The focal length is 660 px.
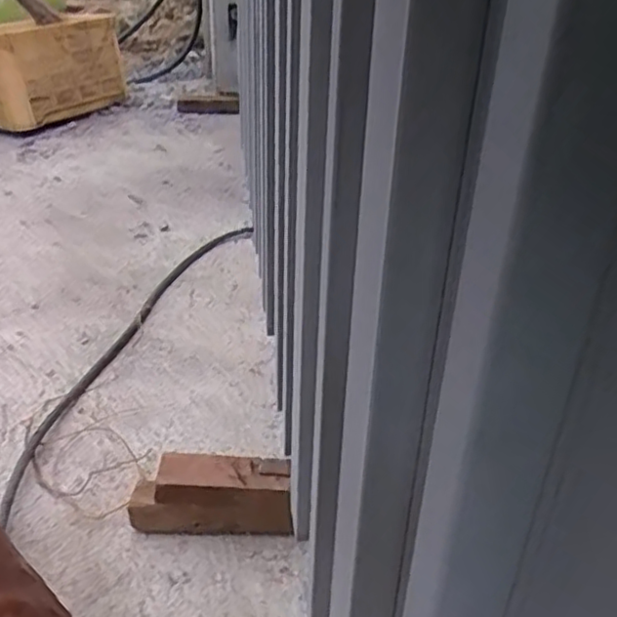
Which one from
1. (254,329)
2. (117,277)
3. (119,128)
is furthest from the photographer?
(119,128)

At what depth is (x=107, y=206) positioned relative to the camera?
171.2cm

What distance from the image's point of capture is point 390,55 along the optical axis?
0.232 meters

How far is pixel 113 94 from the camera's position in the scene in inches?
103.81

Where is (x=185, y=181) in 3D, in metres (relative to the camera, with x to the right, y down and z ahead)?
(-0.350, -0.361, 1.865)

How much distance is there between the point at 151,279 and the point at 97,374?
1.083 feet

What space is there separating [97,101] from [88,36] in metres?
0.237

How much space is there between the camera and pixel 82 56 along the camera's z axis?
2.555 metres

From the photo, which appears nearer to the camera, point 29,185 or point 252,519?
point 252,519

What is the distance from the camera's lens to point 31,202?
1779 mm

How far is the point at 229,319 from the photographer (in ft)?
3.994

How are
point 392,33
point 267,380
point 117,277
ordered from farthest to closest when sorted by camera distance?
point 117,277 > point 267,380 > point 392,33

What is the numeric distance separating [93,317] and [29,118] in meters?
1.461

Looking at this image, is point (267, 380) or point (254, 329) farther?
point (254, 329)

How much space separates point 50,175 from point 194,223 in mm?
642

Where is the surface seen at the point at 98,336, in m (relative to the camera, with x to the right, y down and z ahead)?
(-0.369, 0.049, 1.156)

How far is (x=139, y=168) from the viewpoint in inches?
78.19

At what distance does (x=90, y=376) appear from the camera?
1.051 meters

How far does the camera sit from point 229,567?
738 millimetres

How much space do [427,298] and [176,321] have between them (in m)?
0.979

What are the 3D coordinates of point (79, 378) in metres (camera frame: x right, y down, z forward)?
(-0.362, 0.110, 1.041)

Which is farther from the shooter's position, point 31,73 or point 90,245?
point 31,73

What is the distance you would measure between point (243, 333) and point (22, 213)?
2.837ft
